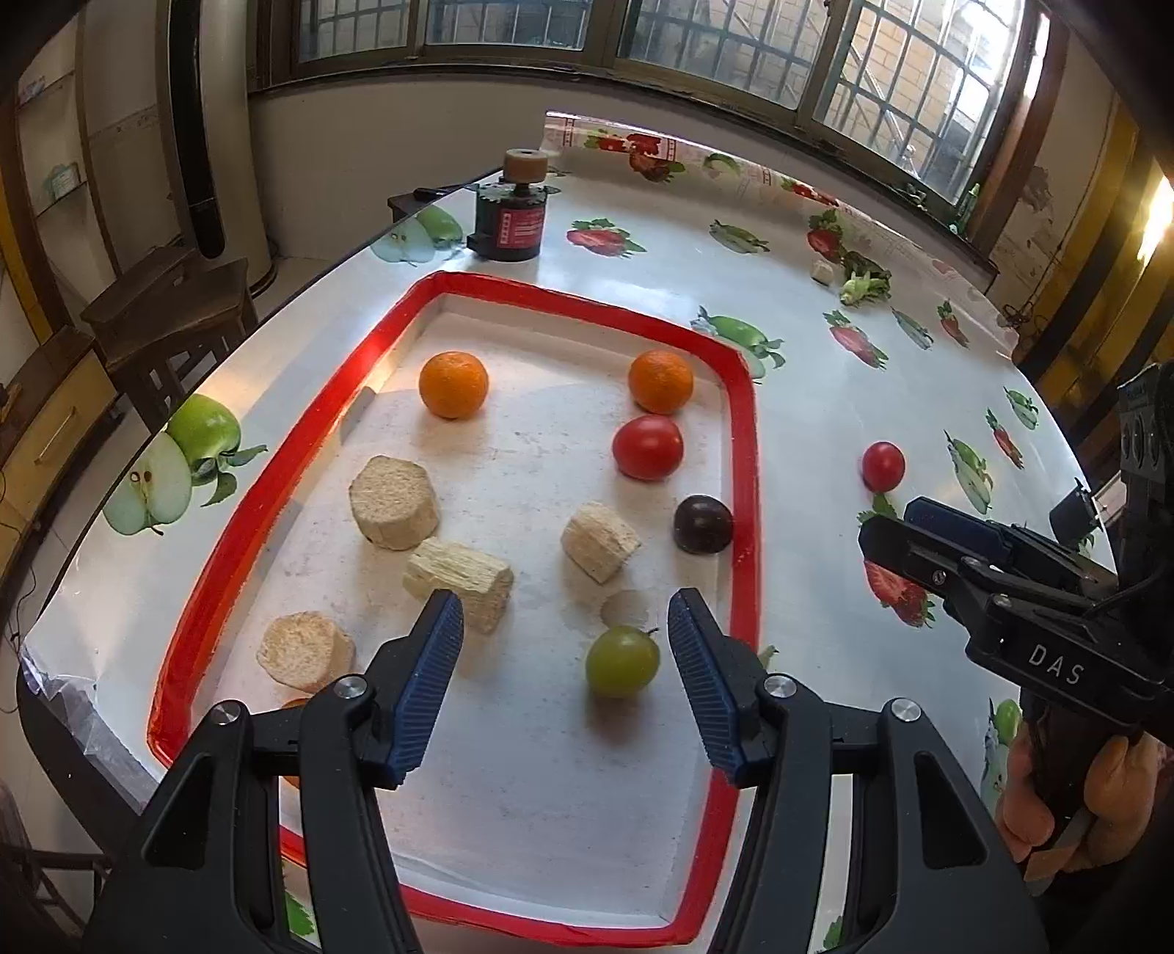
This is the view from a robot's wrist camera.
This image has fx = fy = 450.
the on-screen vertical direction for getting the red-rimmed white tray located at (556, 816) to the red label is up
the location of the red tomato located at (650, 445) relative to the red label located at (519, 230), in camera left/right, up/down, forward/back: 7.4 cm to the right, 18.1 cm down and 11.0 cm back
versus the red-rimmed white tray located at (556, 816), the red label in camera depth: farther
